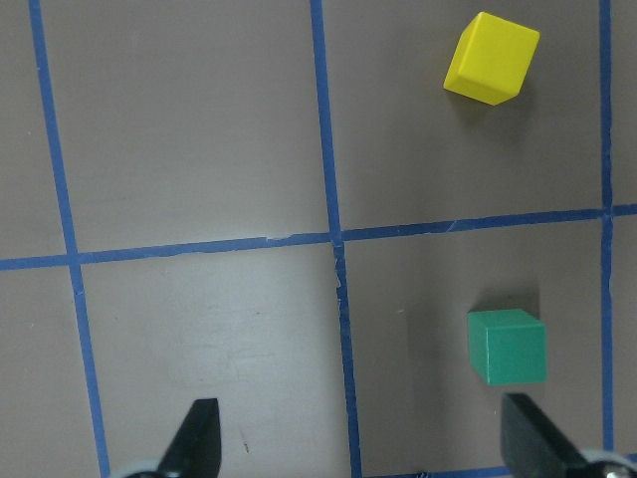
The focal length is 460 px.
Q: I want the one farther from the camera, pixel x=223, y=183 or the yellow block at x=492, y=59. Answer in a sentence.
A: Seen from the camera, of pixel x=223, y=183 and the yellow block at x=492, y=59 the further one is pixel x=223, y=183.
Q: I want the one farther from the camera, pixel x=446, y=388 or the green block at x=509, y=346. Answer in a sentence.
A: Seen from the camera, of pixel x=446, y=388 and the green block at x=509, y=346 the further one is pixel x=446, y=388.
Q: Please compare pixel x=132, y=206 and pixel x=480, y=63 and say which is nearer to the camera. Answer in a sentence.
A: Of the two, pixel x=132, y=206 and pixel x=480, y=63, the one nearest the camera is pixel x=480, y=63.
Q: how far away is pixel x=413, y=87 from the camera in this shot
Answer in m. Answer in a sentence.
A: Looking through the camera, pixel x=413, y=87 is about 0.396 m away.
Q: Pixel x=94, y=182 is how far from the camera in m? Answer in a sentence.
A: From the lens, pixel x=94, y=182 is about 0.408 m away.
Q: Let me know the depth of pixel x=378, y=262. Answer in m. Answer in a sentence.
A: Pixel x=378, y=262 appears at a camera distance of 0.415 m.
